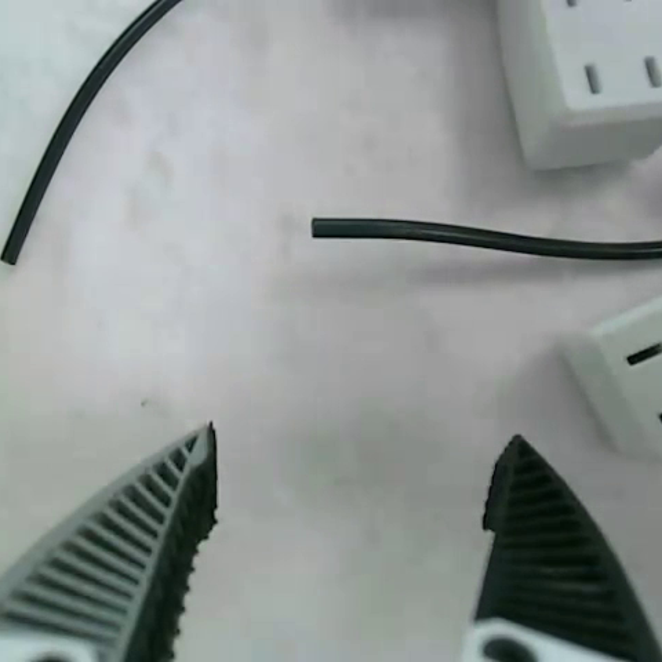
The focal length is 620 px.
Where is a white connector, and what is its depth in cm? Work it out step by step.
Pixel: (632, 362)
Opposite edges: (630, 312), (630, 454)
Apparent size = 454 - 312 = 142 px
Actual size ~ 2.9 cm
Distance from the camera = focal length * actual size / apparent size = 620 * 2.9 / 142 = 12.7 cm
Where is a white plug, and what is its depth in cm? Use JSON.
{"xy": [599, 79], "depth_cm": 12.6}
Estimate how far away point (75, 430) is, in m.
0.14
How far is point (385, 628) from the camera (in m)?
0.13
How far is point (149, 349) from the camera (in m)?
0.15
